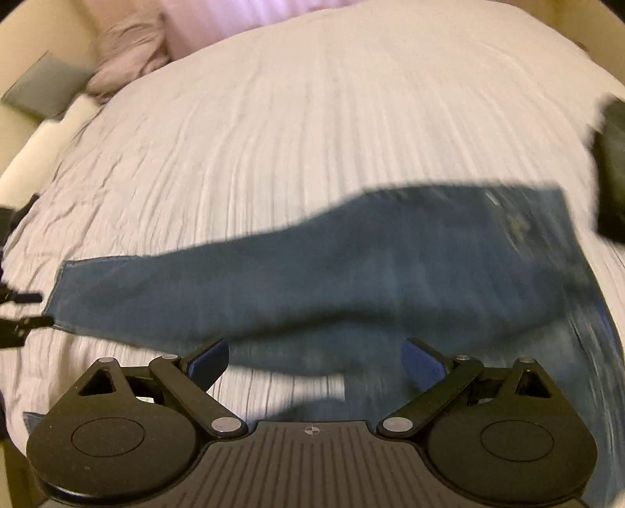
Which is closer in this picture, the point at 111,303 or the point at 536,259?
the point at 536,259

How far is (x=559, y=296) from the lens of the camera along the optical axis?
0.204m

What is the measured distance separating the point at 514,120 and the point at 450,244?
0.266m

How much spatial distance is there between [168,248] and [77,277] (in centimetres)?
20.6

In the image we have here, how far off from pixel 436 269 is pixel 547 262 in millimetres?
120

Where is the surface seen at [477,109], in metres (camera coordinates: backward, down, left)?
(-0.341, -0.248, -0.249)

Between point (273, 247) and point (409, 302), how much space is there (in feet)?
0.497

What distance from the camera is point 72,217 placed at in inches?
18.76

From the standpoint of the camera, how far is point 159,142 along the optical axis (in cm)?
51.0

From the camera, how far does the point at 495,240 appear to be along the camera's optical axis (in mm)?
248

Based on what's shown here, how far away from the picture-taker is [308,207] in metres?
0.326

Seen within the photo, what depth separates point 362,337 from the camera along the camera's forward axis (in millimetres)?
238

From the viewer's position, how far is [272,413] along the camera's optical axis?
0.750 feet

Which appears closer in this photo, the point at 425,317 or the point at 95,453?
the point at 95,453

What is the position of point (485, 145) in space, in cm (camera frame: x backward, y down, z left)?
(-30.7, -16.6, -22.6)

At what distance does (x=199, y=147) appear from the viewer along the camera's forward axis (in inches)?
17.93
